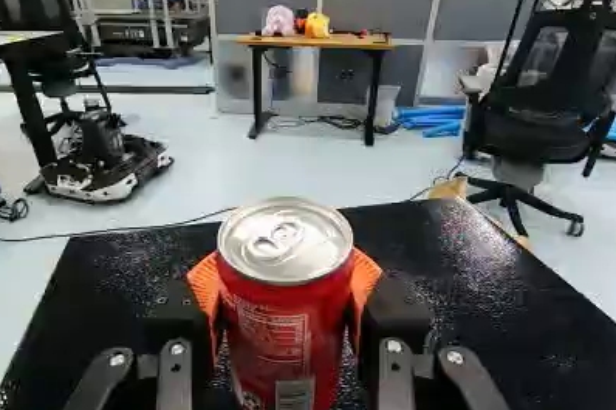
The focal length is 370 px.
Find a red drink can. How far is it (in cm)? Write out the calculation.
Pixel: (284, 249)
Edges: (225, 313), (342, 313)
Size in the image = 342 - 225 = 117 px
True size ≈ 4.8 cm
Distance = focal length × true size / size in the image = 370 × 4.8 / 117 = 15.2 cm
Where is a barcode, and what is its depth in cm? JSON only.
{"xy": [293, 393], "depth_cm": 16.8}
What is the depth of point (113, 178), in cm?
194.3
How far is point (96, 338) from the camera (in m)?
0.285
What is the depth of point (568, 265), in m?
1.594
